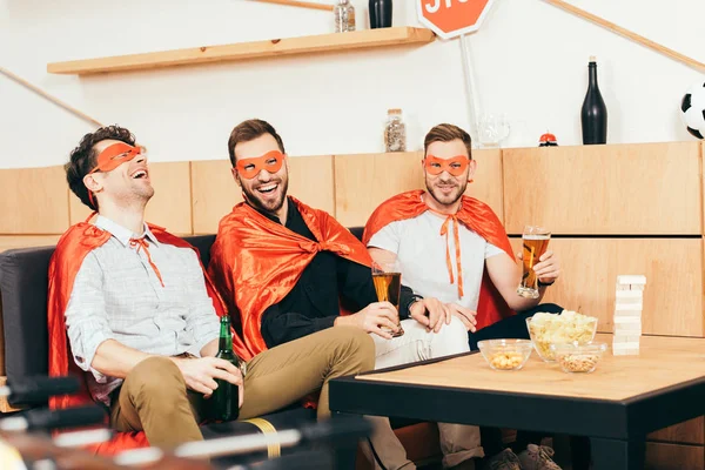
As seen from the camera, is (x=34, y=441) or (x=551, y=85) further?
(x=551, y=85)

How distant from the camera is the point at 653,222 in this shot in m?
4.18

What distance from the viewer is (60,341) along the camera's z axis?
3121 mm

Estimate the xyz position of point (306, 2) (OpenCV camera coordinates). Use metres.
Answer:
(-0.22, -1.12, 5.18)

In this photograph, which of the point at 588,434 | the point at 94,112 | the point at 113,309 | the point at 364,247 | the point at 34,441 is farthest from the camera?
the point at 94,112

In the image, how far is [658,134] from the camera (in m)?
4.39

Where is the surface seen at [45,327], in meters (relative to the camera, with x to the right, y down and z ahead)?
(-0.91, 0.27, 3.19)

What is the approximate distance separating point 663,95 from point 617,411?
7.50 feet

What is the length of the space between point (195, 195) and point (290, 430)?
4.07m

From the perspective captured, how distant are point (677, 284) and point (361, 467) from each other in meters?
1.50

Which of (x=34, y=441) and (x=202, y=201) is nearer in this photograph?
(x=34, y=441)

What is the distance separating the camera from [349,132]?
512cm

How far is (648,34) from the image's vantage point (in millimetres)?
4406

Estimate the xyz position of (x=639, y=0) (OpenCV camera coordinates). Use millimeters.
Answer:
(1179, -962, 4422)

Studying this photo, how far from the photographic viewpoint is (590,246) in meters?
4.29

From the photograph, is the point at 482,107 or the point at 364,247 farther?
the point at 482,107

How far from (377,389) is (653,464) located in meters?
1.80

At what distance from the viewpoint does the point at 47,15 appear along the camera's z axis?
19.9 feet

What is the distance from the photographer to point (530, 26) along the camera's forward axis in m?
4.65

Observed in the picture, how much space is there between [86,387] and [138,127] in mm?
2814

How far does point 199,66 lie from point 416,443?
263 centimetres

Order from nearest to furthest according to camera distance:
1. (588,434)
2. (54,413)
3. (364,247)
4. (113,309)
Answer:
(54,413), (588,434), (113,309), (364,247)

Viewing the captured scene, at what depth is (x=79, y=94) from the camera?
592 centimetres
